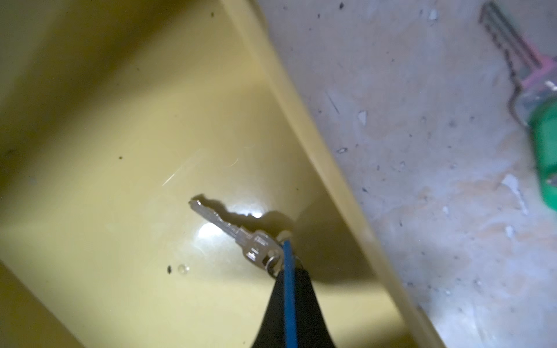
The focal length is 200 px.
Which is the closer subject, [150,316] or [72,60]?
[72,60]

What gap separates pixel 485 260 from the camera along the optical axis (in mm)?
94

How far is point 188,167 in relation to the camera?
0.091 m

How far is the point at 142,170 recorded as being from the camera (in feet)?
0.303

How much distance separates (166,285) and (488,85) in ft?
0.582

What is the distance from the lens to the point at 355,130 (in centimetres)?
8.9

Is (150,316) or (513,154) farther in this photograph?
(150,316)

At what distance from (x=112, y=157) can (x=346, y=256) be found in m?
0.120

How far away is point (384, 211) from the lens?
0.094 m

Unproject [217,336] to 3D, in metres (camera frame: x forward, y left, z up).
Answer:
(0.114, 0.041, -0.091)

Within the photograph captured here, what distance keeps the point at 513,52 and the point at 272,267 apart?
0.132 m

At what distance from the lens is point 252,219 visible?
95 millimetres

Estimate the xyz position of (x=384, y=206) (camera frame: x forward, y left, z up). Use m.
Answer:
(0.094, -0.047, -0.017)

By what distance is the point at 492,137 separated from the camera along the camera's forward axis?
83 mm

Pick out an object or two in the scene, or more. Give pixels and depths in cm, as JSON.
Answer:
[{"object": "silver key", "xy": [229, 229], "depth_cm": 9.7}]

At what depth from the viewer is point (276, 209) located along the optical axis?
0.094 meters

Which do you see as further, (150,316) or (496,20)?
(150,316)

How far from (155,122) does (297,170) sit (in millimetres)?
66
